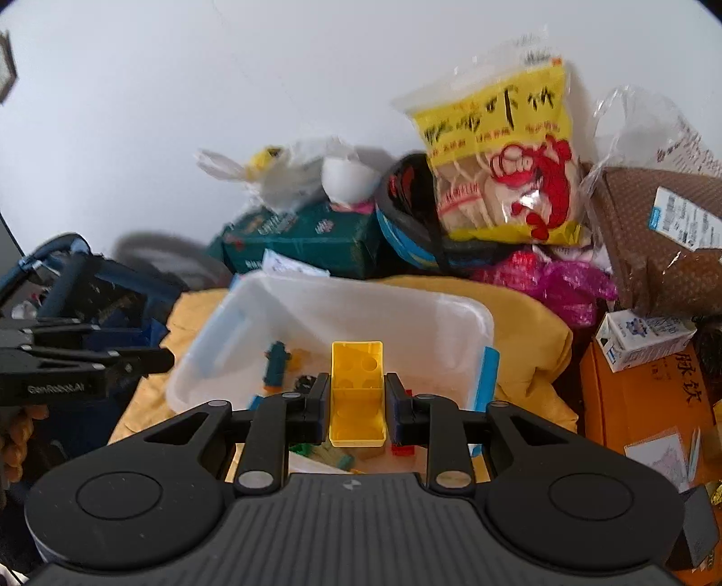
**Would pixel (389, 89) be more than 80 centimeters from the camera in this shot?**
Nope.

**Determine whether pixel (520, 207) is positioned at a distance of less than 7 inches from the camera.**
Nope.

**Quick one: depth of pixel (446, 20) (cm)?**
34.5 centimeters.

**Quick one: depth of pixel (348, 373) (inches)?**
5.4 inches.

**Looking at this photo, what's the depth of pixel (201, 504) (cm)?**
4.6 centimeters.

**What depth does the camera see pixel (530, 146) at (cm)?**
33.5 centimeters.

